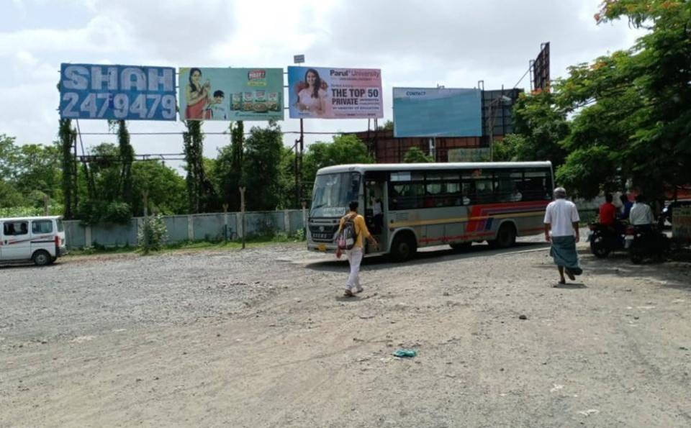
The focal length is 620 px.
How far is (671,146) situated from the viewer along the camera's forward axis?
12.6 m

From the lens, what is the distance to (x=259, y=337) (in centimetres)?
796

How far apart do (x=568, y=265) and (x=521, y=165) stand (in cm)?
971

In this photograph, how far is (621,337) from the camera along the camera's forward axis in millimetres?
7066

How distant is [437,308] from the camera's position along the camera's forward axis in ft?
30.8

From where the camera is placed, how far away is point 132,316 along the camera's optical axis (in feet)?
32.5

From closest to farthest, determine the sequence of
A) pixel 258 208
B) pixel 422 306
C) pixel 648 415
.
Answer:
pixel 648 415
pixel 422 306
pixel 258 208

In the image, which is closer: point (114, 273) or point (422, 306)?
point (422, 306)

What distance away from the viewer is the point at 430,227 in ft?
58.7

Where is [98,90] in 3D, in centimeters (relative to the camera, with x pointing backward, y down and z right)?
(-3086, -617, -1240)

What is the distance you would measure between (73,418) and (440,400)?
3075 mm

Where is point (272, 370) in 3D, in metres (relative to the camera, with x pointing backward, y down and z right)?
(-6.34, 1.61, -0.75)

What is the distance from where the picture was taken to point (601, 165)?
1562 centimetres

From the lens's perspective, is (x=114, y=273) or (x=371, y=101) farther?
(x=371, y=101)

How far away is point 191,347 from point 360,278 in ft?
22.7

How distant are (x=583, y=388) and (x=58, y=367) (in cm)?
543

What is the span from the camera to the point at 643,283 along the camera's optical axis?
11328mm

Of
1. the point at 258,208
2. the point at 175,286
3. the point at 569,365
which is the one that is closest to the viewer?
the point at 569,365

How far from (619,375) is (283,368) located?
3.26m

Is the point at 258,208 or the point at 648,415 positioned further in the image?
the point at 258,208

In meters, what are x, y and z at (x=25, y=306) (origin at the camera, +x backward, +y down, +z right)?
(-11.63, 1.74, -6.05)

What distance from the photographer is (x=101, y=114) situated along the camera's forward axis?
31.0m

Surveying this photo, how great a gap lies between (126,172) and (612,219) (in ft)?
87.3
